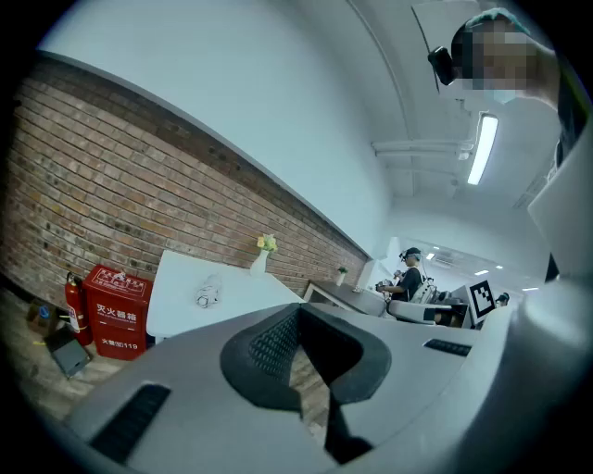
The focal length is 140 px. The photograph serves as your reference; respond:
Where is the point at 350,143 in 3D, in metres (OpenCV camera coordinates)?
(0.567, -0.985, 1.284)

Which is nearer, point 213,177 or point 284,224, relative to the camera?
point 213,177

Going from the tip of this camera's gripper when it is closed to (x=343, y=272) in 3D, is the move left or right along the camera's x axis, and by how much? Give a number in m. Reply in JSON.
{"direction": "right", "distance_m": 0.631}

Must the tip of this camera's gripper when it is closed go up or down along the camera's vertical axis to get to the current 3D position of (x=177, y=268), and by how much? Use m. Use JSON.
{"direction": "down", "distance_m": 0.098}

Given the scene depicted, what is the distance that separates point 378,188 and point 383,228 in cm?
104.5

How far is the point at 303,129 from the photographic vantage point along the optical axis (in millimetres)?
863

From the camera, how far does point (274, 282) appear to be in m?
0.98

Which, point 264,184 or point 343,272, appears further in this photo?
point 343,272

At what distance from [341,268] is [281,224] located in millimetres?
1207

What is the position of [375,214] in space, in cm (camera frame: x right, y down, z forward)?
(135.2, -37.9, 222.6)

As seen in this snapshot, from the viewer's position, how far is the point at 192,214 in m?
0.67

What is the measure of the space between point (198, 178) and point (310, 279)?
142.9 centimetres

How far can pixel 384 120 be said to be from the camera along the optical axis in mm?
1398

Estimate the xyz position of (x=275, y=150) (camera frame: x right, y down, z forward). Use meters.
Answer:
(-0.134, -0.529, 0.778)

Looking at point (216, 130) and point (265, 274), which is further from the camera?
point (265, 274)

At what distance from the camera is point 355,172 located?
4.806ft

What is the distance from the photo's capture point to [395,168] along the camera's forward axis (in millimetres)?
2123

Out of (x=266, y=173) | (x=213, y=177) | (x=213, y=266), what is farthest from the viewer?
(x=266, y=173)

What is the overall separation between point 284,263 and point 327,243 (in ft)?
2.08

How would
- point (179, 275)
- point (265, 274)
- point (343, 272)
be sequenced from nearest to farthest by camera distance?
point (179, 275), point (265, 274), point (343, 272)

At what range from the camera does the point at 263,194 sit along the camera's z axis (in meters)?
0.95

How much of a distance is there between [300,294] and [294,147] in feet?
4.71

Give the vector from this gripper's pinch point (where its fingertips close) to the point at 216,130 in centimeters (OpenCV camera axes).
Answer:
(-40.3, -57.2, 42.0)

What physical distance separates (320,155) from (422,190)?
9.846ft

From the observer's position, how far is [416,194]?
8.481 ft

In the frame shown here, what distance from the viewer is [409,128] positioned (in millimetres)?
1294

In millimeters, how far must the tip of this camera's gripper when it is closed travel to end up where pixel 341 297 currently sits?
1385
